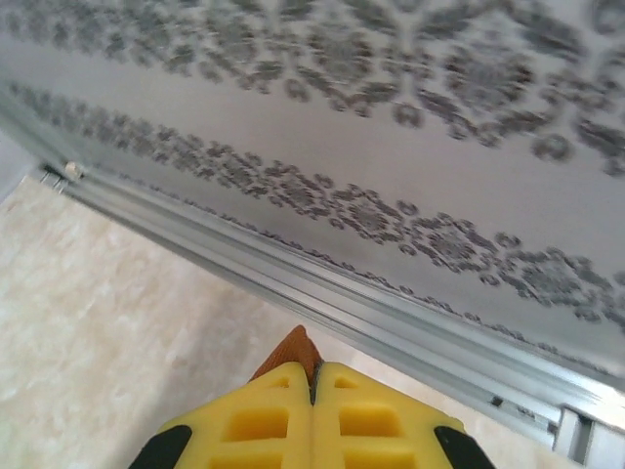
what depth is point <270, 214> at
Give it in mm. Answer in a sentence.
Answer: Relative to the camera, point <270, 214> sits at a depth of 363 mm.
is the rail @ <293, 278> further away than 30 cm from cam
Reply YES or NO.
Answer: YES.
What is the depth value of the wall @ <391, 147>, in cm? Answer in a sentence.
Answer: Relative to the camera, the wall @ <391, 147> sits at a depth of 19.5 cm.
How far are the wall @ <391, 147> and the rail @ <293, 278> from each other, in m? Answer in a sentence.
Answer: The vector from the wall @ <391, 147> to the rail @ <293, 278> has a length of 0.203 m.
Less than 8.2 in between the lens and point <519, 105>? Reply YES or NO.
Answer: YES.
